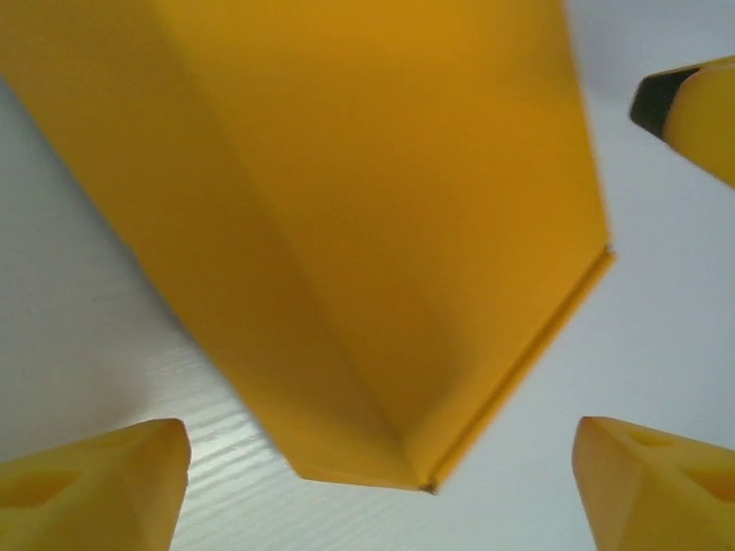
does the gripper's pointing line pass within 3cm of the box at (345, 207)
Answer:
No.
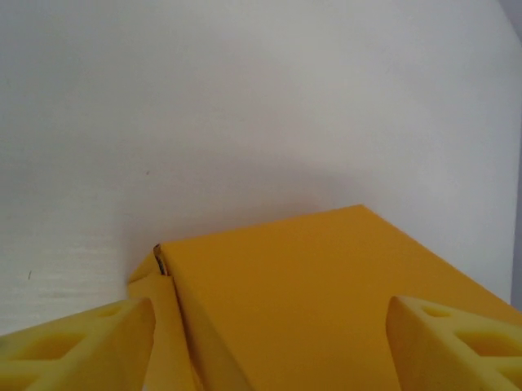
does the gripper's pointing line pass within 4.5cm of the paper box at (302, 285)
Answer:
Yes.
